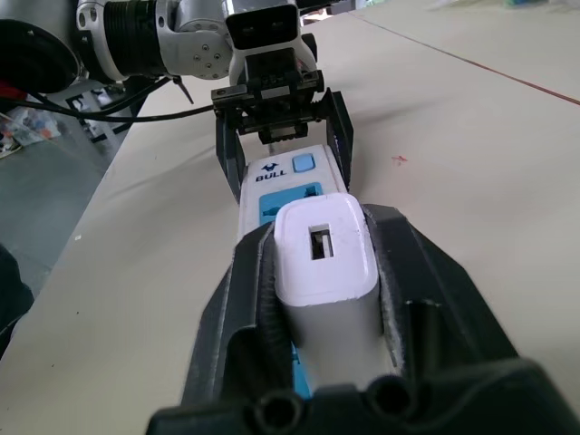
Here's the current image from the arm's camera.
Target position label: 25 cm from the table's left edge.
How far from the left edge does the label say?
25 cm
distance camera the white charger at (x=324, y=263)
81mm.
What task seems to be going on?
Plugging a charger into a power strip
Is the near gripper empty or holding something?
It is holding a white object with a rectangular port.
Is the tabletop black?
No, the tabletop is a pale cream colour.
